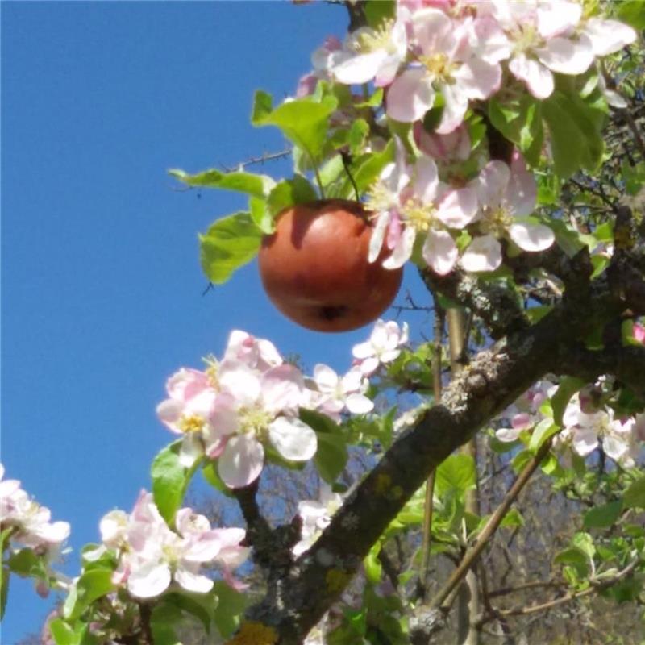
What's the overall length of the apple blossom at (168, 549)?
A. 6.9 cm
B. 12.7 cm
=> A
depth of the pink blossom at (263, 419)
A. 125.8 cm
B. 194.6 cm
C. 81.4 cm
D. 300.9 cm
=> C
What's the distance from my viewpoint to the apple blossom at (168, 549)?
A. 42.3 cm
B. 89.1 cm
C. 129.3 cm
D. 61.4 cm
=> B
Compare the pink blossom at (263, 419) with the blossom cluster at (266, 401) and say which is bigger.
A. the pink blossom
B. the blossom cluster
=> B
